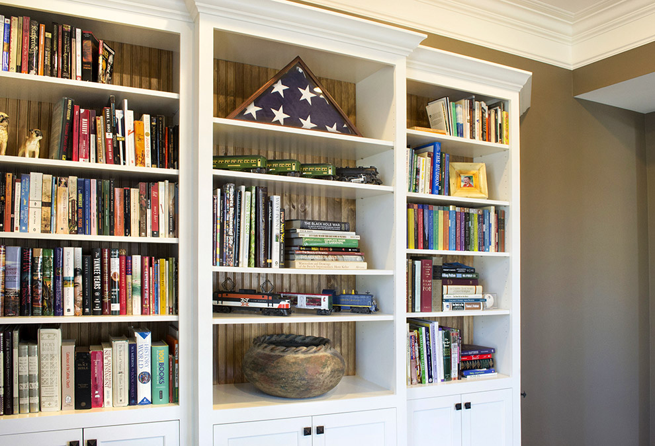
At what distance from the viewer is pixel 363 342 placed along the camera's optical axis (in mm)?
2744

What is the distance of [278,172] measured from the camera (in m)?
2.37

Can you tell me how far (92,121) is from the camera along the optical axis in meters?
2.11

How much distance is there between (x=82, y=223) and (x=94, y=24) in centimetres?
75

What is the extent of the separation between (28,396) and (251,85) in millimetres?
1543

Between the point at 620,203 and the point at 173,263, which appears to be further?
the point at 620,203

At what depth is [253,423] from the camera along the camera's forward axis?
216 cm

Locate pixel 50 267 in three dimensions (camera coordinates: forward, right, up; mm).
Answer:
(2010, -967, -157)

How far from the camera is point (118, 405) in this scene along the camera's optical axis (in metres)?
2.07

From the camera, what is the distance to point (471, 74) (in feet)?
9.23

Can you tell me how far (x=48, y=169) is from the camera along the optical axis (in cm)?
217

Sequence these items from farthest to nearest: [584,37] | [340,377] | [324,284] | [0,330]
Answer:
[584,37]
[324,284]
[340,377]
[0,330]

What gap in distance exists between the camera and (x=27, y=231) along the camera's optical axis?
6.54ft

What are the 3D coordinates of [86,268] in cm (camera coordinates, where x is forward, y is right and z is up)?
(206, -86, -16)

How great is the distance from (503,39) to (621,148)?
119cm

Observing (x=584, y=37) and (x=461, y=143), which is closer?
(x=461, y=143)

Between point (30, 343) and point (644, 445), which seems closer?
point (30, 343)

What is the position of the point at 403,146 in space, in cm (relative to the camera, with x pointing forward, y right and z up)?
(255, 34, 34)

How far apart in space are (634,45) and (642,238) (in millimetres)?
1322

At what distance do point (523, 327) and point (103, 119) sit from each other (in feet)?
8.13

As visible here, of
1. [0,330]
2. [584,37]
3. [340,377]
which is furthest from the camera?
[584,37]

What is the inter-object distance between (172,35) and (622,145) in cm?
301

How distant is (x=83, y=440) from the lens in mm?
1973
